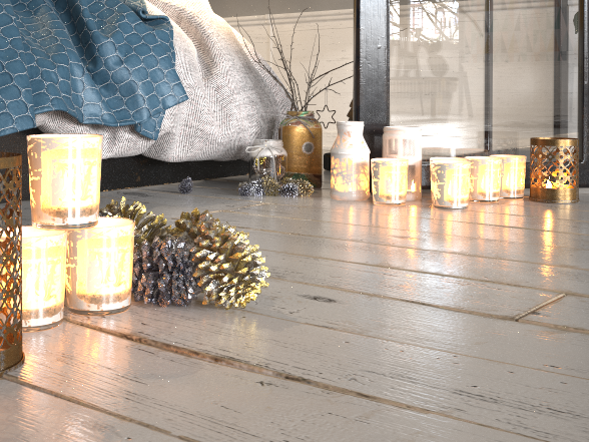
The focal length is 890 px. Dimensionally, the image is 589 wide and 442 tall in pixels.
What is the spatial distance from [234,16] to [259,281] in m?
3.25

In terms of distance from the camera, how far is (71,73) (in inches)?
73.2

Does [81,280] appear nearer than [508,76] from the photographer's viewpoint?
Yes

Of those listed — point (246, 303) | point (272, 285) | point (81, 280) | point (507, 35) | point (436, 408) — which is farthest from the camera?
point (507, 35)

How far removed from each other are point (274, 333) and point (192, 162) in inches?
59.3

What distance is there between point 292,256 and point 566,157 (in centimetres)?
90

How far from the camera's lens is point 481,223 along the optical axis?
169cm

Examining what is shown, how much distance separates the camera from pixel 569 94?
2.20m

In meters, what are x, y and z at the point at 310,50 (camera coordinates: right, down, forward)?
(0.07, -0.74, 3.84)

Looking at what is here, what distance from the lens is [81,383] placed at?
0.75 meters

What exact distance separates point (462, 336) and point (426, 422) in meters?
0.26

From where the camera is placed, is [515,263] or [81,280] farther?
[515,263]

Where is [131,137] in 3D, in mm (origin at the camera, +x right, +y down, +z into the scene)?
(-375, -190, 2019)

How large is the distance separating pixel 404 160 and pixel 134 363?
47.0 inches

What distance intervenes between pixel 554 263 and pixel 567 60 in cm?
103

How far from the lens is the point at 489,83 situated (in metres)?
2.16

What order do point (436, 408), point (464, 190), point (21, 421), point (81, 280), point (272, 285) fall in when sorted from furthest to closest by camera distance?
point (464, 190) → point (272, 285) → point (81, 280) → point (436, 408) → point (21, 421)

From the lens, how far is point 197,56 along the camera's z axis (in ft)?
7.57

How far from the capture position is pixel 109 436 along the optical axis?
2.11 ft

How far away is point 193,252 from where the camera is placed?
100 centimetres

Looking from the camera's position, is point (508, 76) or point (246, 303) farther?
point (508, 76)

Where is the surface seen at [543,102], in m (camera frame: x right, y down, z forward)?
(0.61, -0.29, 2.19)

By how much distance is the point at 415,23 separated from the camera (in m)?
2.11
